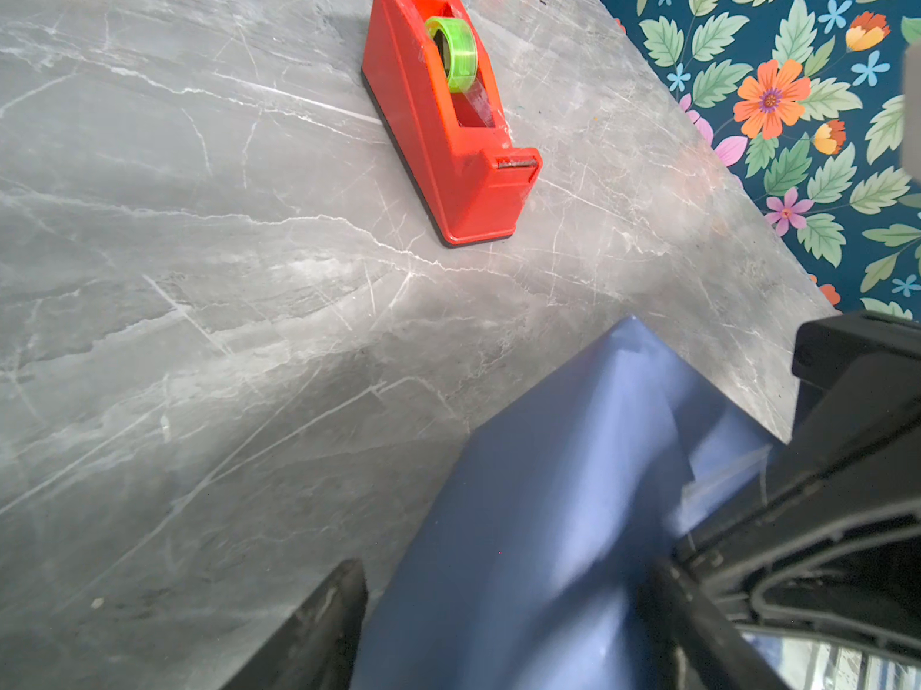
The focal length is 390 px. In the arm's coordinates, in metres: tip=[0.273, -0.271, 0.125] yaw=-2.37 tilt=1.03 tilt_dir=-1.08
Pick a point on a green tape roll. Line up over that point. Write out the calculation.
Green tape roll: at (450, 33)
Spot straight below the gripper: (505, 583)
Gap right in the image ≈ -0.022 m
Gap up in the image ≈ 0.277 m
Image right, in the arm's axes = (cos(yaw), sin(yaw)) = (cos(-2.37), sin(-2.37)) = (-0.717, -0.697)
Image up, in the arm's axes = (-sin(yaw), cos(yaw)) = (0.697, -0.717)
Move = gap right × image right + gap up × image up = -0.022 × (-0.717, -0.697) + 0.277 × (0.697, -0.717) = (0.209, -0.183) m
Target = tip + move = (0.273, -0.271) + (0.209, -0.183) = (0.482, -0.454) m
Length of the move = √(0.209² + (-0.183)²) = 0.278 m
Lined up to begin with (within 0.02 m)? 0.278 ≥ 0.02, so no
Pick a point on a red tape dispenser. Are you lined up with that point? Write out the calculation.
Red tape dispenser: at (427, 67)
Spot straight below the gripper: (505, 583)
Gap right in the image ≈ -0.032 m
Gap up in the image ≈ 0.257 m
Image right, in the arm's axes = (cos(yaw), sin(yaw)) = (cos(-2.37), sin(-2.37)) = (-0.717, -0.697)
Image up, in the arm's axes = (-sin(yaw), cos(yaw)) = (0.697, -0.717)
Move = gap right × image right + gap up × image up = -0.032 × (-0.717, -0.697) + 0.257 × (0.697, -0.717) = (0.202, -0.162) m
Target = tip + move = (0.273, -0.271) + (0.202, -0.162) = (0.475, -0.433) m
Length of the move = √(0.202² + (-0.162)²) = 0.259 m
Lined up (within 0.02 m)? 0.259 ≥ 0.02, so no
